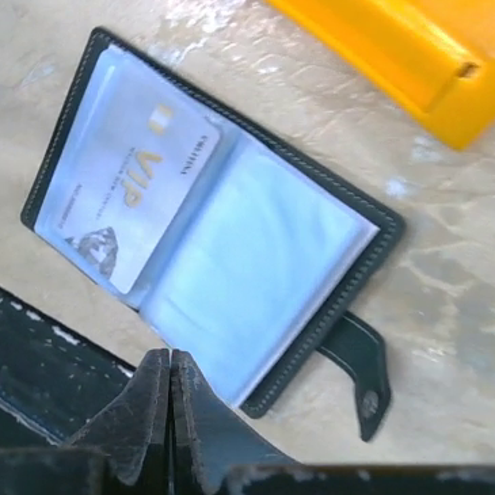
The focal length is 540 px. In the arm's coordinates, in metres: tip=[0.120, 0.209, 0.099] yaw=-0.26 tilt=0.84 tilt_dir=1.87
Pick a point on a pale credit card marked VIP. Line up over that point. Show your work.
Pale credit card marked VIP: pixel (132, 189)
Going straight down, the gripper lands at: (270, 312)
Error right in the image: about -0.065 m
Error up in the image: about 0.048 m
Image right, in the arm's axes = (cos(yaw), sin(yaw)) = (cos(-0.26), sin(-0.26)) = (0.966, -0.257)
Image up, in the arm's axes = (-sin(yaw), cos(yaw)) = (0.257, 0.966)
Move = error right * image right + error up * image up = -0.065 * (0.966, -0.257) + 0.048 * (0.257, 0.966) = (-0.050, 0.063) m
Goal = tip + move = (0.120, 0.209) + (-0.050, 0.063) = (0.070, 0.272) m
Distance to move = sqrt((-0.050)^2 + 0.063^2) = 0.080 m
Lined up before moving (within 0.02 m)? 0.080 >= 0.02, so no
